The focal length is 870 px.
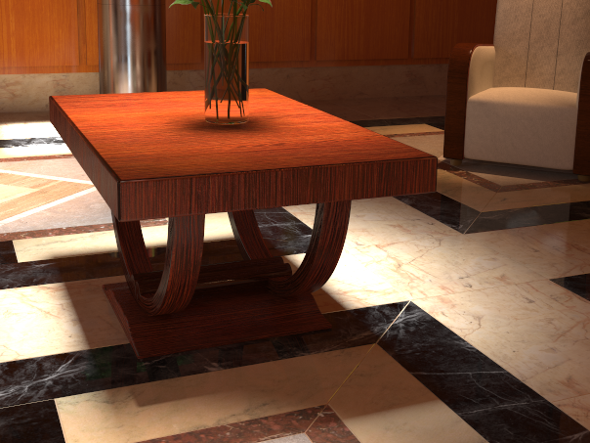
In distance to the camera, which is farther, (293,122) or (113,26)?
(113,26)

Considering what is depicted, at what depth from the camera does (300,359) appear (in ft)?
7.17

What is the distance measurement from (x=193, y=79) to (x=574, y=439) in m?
4.49

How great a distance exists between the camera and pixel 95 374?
211 cm

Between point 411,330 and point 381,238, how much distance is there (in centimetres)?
81

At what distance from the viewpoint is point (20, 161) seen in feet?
13.8

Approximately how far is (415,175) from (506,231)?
4.54 ft

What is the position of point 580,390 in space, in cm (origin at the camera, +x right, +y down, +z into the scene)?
(67, 39, 204)

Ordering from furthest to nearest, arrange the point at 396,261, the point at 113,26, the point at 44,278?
the point at 113,26, the point at 396,261, the point at 44,278

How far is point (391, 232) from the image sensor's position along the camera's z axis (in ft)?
10.5

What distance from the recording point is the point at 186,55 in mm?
5789

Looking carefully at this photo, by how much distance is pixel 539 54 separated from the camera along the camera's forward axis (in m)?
4.28

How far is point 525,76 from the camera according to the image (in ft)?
14.2

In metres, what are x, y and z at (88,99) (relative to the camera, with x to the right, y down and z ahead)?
(-0.64, -0.38, 2.68)

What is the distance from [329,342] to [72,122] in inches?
34.9

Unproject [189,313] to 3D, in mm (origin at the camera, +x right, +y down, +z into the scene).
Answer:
(-277, 241, 2348)

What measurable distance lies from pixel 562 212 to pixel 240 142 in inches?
73.1

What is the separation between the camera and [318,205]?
2083 millimetres

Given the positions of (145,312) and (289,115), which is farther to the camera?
(289,115)

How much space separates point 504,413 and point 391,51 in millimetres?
4727

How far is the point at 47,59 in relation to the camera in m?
5.48

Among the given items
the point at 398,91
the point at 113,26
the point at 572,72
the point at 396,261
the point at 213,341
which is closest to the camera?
the point at 213,341

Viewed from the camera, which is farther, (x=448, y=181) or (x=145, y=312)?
(x=448, y=181)
